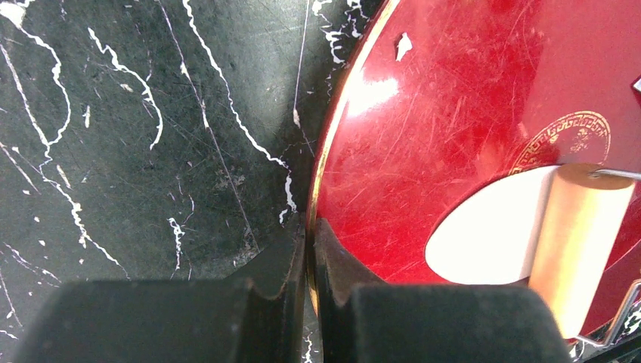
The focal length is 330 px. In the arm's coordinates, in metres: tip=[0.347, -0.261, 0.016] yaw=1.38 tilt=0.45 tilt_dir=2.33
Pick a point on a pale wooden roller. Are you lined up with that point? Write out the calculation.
Pale wooden roller: at (588, 200)
Spot straight below the gripper: (309, 223)
Gap right in the image ~ 0.136 m
Gap up in the image ~ 0.004 m
Image right, in the arm's axes = (cos(yaw), sin(yaw)) = (cos(1.38), sin(1.38)) = (0.190, 0.982)
Image up, in the arm's axes = (-sin(yaw), cos(yaw)) = (-0.982, 0.190)
Move = gap right * image right + gap up * image up = 0.136 * (0.190, 0.982) + 0.004 * (-0.982, 0.190) = (0.022, 0.134) m
Target = tip + move = (0.347, -0.261) + (0.022, 0.134) = (0.369, -0.127) m
Distance to move = sqrt(0.022**2 + 0.134**2) = 0.136 m
Lined up (within 0.02 m)? 0.136 >= 0.02, so no
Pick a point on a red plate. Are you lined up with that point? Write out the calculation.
Red plate: at (506, 100)
Spot straight below the gripper: (309, 223)
Gap right in the image ~ 0.093 m
Gap up in the image ~ 0.050 m
Image right, in the arm's axes = (cos(yaw), sin(yaw)) = (cos(1.38), sin(1.38)) = (0.190, 0.982)
Image up, in the arm's axes = (-sin(yaw), cos(yaw)) = (-0.982, 0.190)
Move = gap right * image right + gap up * image up = 0.093 * (0.190, 0.982) + 0.050 * (-0.982, 0.190) = (-0.031, 0.101) m
Target = tip + move = (0.347, -0.261) + (-0.031, 0.101) = (0.316, -0.160) m
Distance to move = sqrt((-0.031)**2 + 0.101**2) = 0.106 m
Lined up (within 0.02 m)? 0.106 >= 0.02, so no
